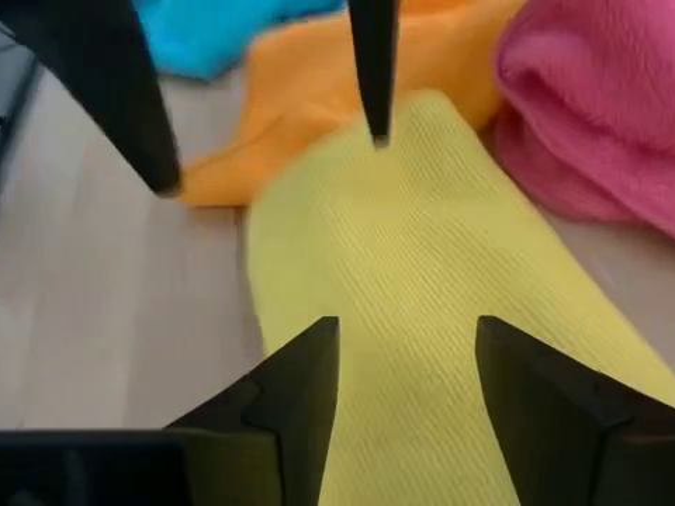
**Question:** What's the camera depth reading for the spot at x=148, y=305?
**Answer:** 19.7 cm

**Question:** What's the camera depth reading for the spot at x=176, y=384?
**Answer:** 17.2 cm

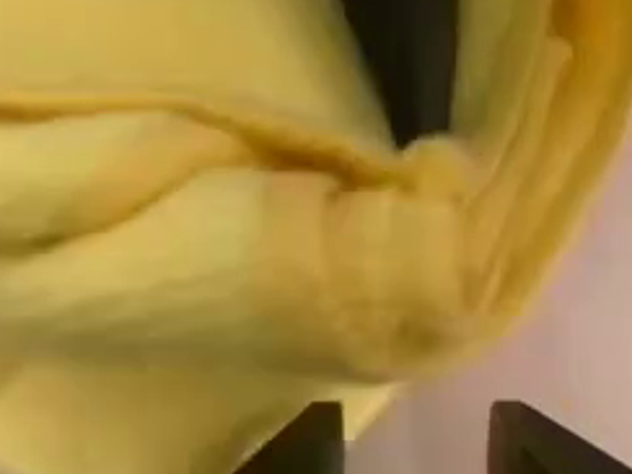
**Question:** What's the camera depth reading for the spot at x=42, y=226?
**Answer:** 10.6 cm

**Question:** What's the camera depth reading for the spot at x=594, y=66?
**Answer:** 11.7 cm

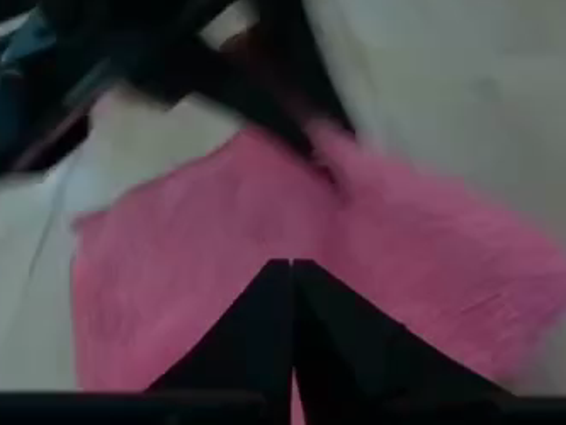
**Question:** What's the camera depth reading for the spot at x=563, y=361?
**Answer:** 15.6 cm

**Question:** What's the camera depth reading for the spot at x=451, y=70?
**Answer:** 26.7 cm

